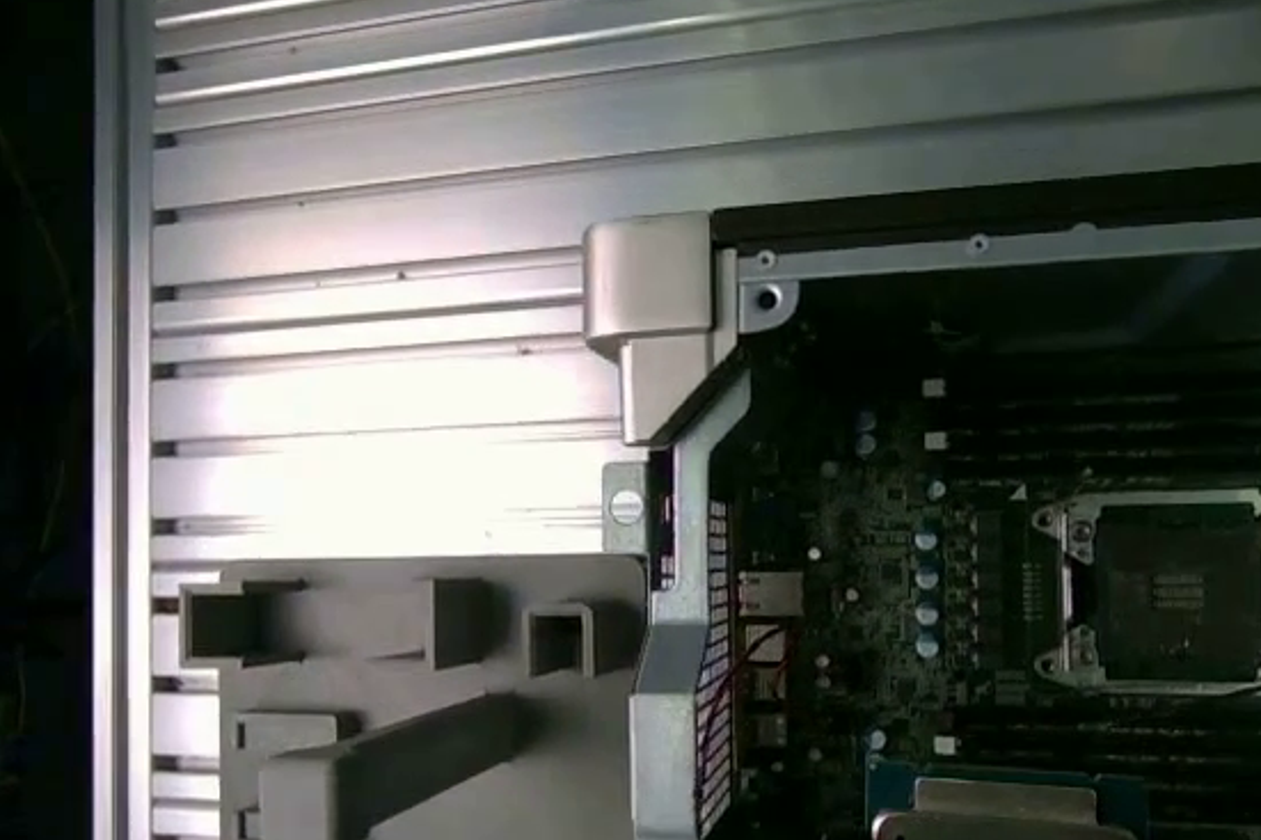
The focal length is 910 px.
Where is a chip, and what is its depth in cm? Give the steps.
Pixel: (1177, 566)
Opposite edges: (1182, 506), (1182, 680)
Apparent size = 680 - 506 = 174 px
Actual size ≈ 6.5 cm
Distance = focal length · actual size / apparent size = 910 · 6.5 / 174 = 34.0 cm
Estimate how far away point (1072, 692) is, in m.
0.34
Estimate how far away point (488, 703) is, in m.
0.39
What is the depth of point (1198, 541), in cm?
33.4
